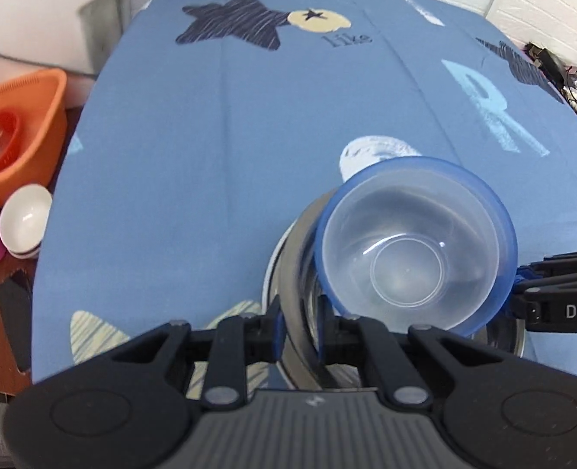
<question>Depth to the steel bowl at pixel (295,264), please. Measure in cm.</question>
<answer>15.1 cm</answer>
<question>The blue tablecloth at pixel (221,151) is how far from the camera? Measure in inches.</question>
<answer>11.3 in</answer>
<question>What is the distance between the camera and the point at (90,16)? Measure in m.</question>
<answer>0.426 m</answer>
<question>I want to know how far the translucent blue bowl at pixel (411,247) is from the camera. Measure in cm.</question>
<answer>16.4 cm</answer>
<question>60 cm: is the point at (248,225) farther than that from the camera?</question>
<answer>no</answer>
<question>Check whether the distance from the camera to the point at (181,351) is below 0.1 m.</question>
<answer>yes</answer>
